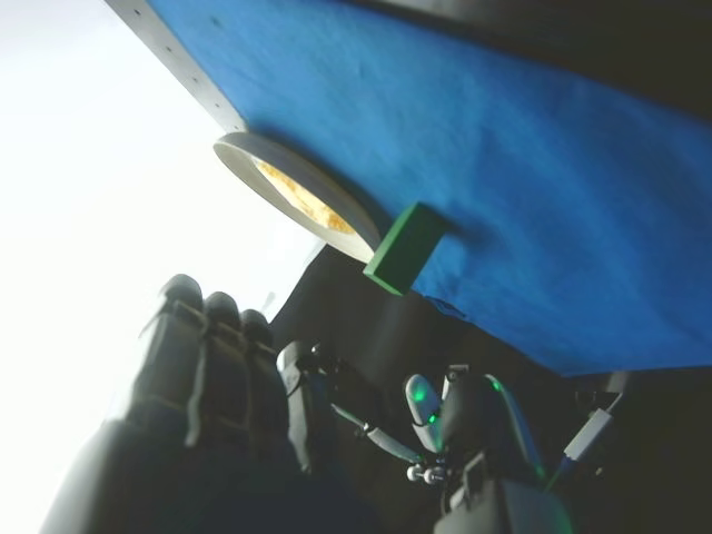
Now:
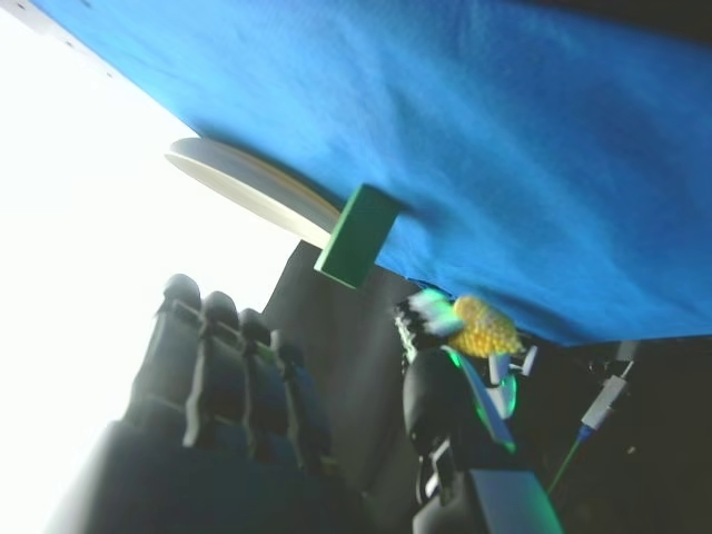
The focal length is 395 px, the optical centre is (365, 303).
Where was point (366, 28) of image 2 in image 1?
[485, 86]
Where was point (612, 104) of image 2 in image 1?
[667, 168]
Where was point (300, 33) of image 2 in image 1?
[422, 79]
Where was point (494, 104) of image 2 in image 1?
[572, 155]
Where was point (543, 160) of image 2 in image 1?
[599, 202]
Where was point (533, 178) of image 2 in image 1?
[585, 215]
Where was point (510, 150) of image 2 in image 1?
[572, 191]
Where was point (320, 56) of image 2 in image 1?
[432, 97]
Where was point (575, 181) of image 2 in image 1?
[621, 221]
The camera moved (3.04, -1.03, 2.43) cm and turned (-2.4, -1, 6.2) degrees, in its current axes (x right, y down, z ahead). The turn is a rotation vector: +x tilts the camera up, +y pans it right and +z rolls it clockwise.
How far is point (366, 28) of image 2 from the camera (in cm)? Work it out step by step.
Same point in image 1: (485, 86)
Lens distortion: too large to triangulate
Estimated depth: about 8.6 cm
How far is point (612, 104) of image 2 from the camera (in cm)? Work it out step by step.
Same point in image 1: (667, 168)
Lens distortion: too large to triangulate
Estimated depth: about 7.2 cm
